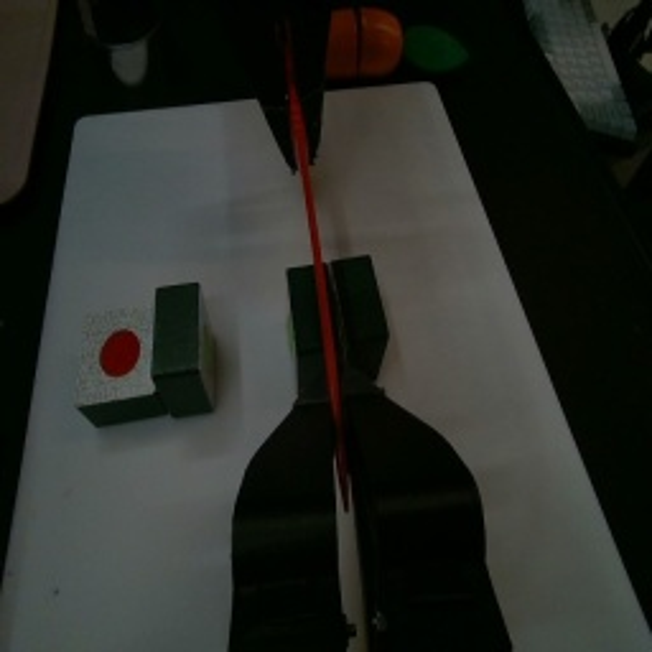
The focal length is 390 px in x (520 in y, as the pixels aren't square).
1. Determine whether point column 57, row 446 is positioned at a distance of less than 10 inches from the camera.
Yes
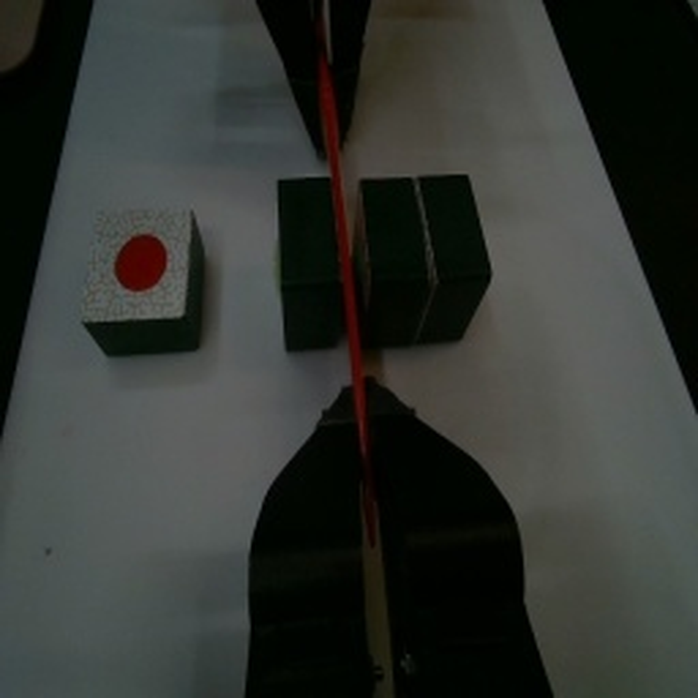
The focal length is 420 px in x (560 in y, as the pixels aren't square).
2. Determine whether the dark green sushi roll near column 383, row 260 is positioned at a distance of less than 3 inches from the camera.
No
